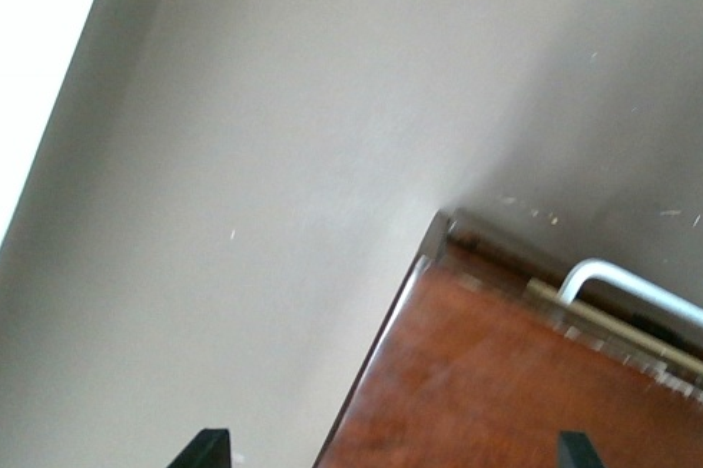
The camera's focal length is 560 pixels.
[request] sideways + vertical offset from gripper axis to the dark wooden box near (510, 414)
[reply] 5.3 centimetres right, then 4.4 centimetres down
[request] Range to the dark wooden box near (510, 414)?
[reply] 29.4 centimetres
